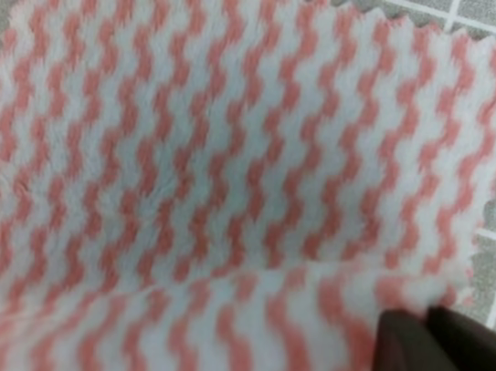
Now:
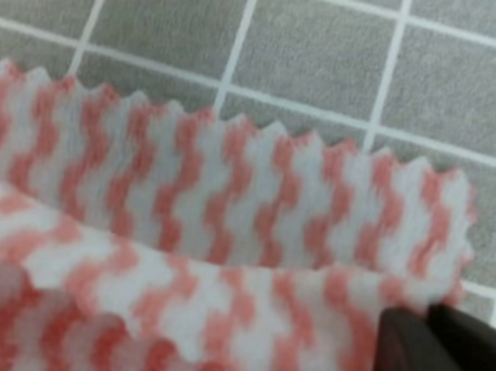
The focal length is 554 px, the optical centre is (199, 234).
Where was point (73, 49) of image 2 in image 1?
out of view
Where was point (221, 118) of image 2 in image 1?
[335, 3]
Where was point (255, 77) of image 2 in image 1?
out of view
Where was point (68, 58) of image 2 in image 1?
out of view
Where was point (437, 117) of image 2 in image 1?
out of view
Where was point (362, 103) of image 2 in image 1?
out of view
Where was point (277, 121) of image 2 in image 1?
[379, 5]
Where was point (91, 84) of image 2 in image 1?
out of view
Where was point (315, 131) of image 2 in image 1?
[409, 13]
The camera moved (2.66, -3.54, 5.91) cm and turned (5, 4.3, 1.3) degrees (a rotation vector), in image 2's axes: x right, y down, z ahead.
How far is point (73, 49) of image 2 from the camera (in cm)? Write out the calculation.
In image 1: out of view, so can't triangulate
Depth by eye: about 16.6 cm
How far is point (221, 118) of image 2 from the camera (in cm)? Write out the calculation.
In image 1: (335, 3)
Lens distortion: small
With the camera's turn undone = (335, 3) rotated by (-5, -4.3, -1.3) degrees = (284, 58)
Parallax in x = 284 - 221 = 63 px
Pixels from centre = 284 - 199 = 85 px
Depth = (focal length * move right - pixels from centre * move ahead) / parallax = (554 * 2.66 - 85 * 5.91) / 63 = (1473.64 - 502.35) / 63 = 971.29 / 63 = 15.4 cm
